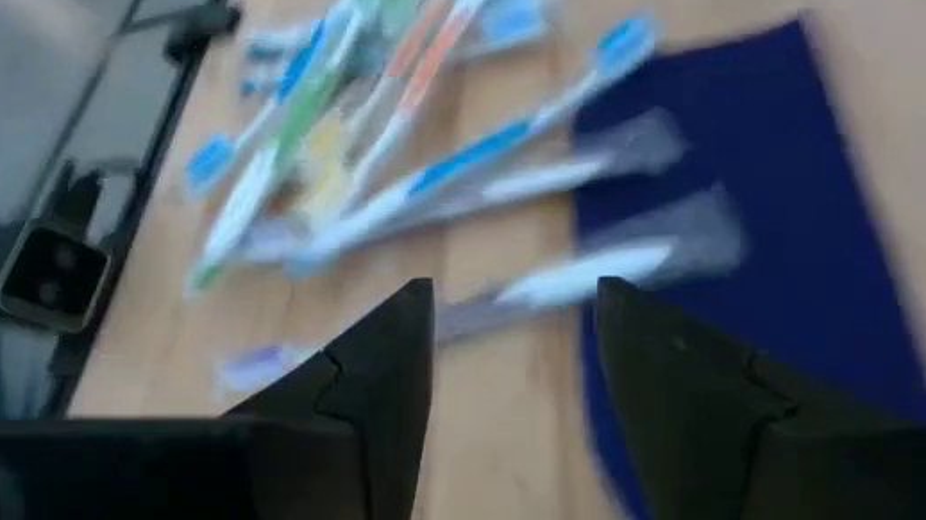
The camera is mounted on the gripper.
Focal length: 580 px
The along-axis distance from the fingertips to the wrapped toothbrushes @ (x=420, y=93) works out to 16.3 centimeters.
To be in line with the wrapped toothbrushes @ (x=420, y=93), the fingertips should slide 2.7 centimeters to the left.
